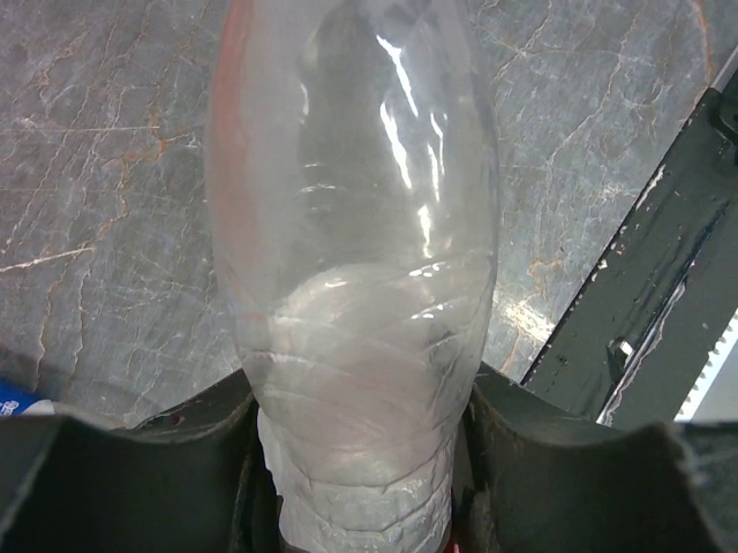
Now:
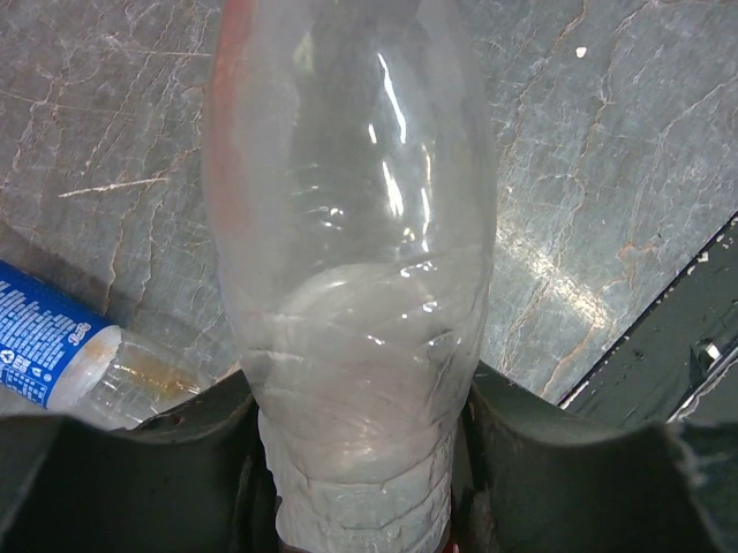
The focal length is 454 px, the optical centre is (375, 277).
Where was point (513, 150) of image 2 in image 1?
hidden
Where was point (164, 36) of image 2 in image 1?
[80, 114]
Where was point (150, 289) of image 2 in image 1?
[83, 359]
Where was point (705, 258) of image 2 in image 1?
[604, 265]
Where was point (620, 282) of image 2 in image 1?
[535, 296]
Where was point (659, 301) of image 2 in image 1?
[572, 308]
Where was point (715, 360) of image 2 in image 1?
[629, 355]
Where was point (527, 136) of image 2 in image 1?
hidden
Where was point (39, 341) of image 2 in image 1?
out of view
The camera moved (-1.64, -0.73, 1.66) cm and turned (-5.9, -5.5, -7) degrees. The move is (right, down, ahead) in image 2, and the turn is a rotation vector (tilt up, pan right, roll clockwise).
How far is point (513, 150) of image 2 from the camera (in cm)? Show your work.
Same point in image 1: hidden, so can't triangulate
Depth by eye: about 28.9 cm
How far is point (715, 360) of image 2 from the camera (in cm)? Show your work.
Same point in image 1: (629, 355)
Lens distortion: small
Corrected for the turn = (629, 355) rotated by (5.9, 5.5, 7) degrees = (675, 345)
Shift in x = 675 - 715 = -40 px
Pixels from centre = 675 - 375 = 300 px
Depth = (focal length * move right - pixels from centre * move ahead) / shift = (454 * (-1.64) - 300 * 1.66) / (-40) = (-744.56 - 498) / (-40) = -1242.56 / (-40) = 31.1 cm
